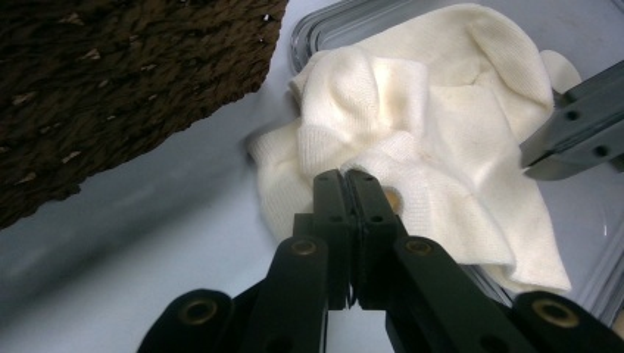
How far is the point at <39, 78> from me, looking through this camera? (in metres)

That's 0.066 m.

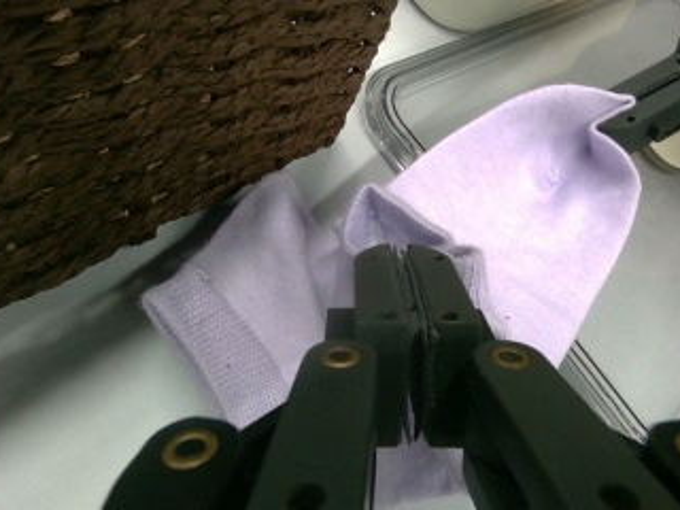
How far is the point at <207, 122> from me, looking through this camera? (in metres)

That's 0.124 m.

